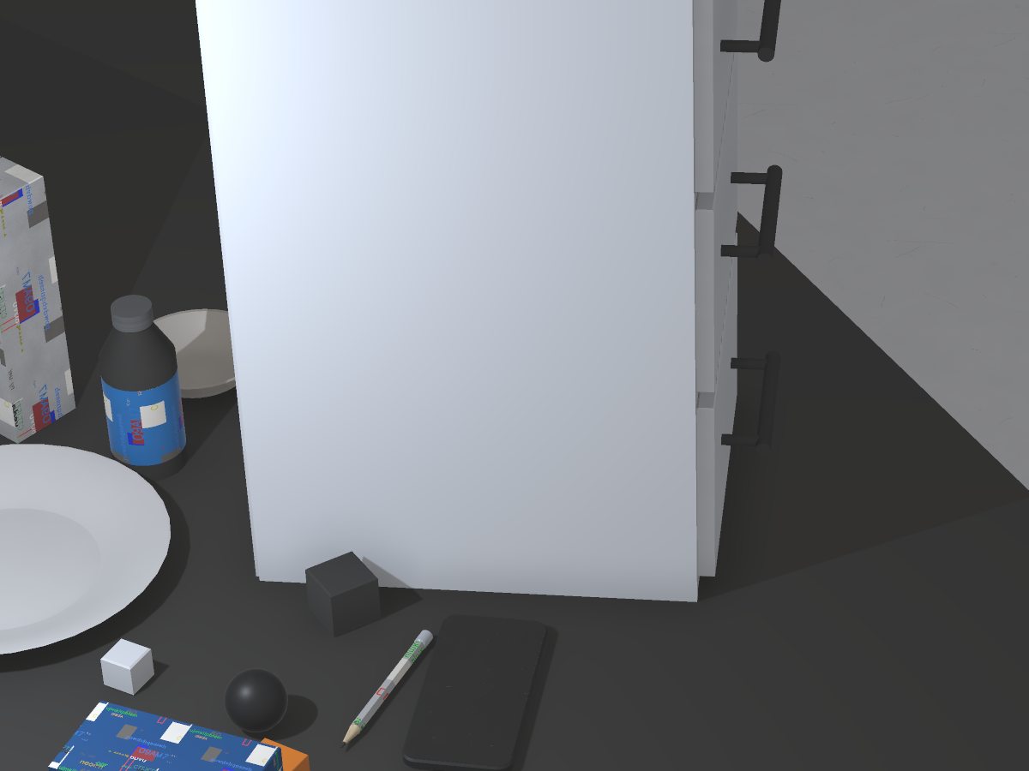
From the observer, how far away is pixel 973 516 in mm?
2376

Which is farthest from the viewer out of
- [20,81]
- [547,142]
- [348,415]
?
[20,81]

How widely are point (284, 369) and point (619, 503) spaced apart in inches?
9.77

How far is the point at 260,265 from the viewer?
2189 mm

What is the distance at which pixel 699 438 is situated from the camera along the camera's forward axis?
2.244 metres

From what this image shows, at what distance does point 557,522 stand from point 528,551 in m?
0.034

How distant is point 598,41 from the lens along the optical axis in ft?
6.756

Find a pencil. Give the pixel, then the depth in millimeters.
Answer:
[388, 685], 2233 millimeters

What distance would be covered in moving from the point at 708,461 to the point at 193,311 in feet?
1.703

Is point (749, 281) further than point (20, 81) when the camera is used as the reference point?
No

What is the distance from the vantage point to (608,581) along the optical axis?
230.7 centimetres

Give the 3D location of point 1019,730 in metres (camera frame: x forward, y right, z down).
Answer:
(2.184, 0.335, 0.229)

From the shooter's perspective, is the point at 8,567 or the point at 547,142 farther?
the point at 8,567

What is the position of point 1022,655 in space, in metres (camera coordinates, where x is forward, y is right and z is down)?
(2.247, 0.346, 0.184)

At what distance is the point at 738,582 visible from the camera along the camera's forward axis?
7.623 feet

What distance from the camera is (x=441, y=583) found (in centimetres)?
232.7

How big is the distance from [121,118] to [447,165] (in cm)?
82.6

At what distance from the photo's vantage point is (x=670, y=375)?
2199 mm
